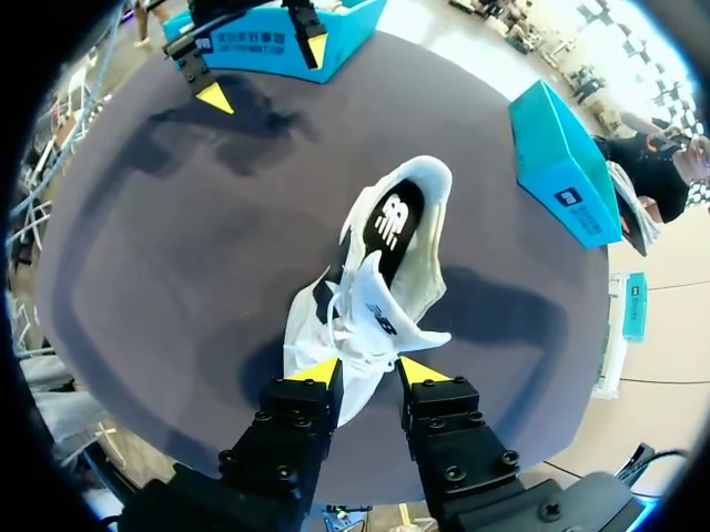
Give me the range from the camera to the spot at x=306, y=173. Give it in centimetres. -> 26.8 centimetres
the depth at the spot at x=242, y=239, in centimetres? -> 24.0 centimetres
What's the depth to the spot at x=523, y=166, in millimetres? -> 370 millimetres
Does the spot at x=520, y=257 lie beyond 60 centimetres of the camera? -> no
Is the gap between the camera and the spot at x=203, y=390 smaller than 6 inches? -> no
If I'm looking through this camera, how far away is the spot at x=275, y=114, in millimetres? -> 263 millimetres
